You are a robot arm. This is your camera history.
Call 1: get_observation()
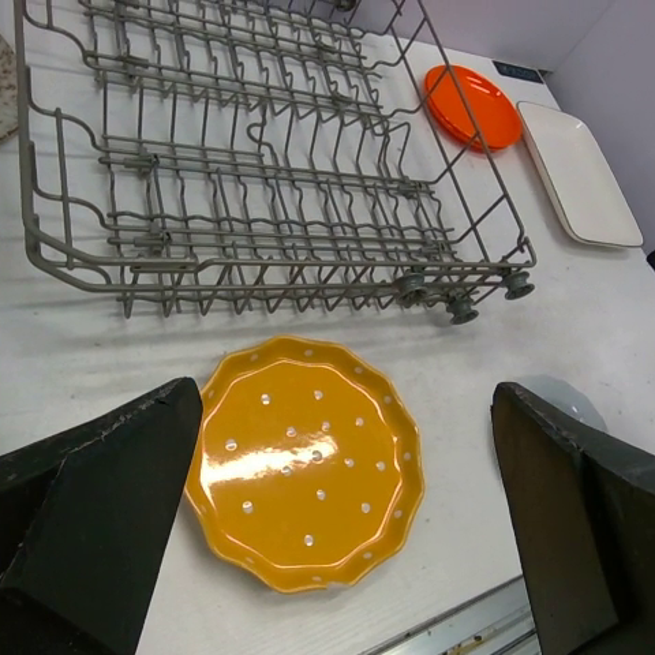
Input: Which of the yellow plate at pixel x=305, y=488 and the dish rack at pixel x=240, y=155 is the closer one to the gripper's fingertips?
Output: the yellow plate
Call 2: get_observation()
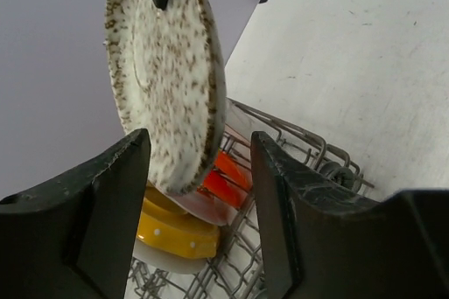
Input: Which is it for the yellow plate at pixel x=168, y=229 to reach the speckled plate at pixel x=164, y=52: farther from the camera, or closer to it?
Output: closer
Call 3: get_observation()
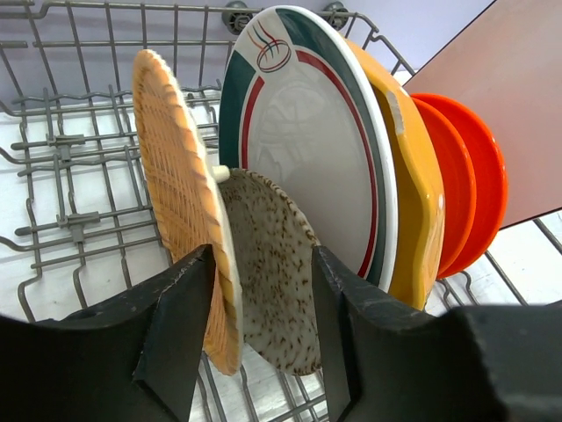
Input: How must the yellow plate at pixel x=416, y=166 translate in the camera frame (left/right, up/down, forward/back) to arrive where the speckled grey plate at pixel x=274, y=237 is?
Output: left by 5.6 centimeters, down by 3.2 centimeters, forward by 6.1 centimeters
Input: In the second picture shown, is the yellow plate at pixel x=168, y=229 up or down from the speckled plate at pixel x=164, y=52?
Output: down
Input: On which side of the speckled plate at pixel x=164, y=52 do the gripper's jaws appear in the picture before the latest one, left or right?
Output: right
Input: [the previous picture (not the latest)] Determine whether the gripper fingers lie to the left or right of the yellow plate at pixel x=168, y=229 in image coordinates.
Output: right
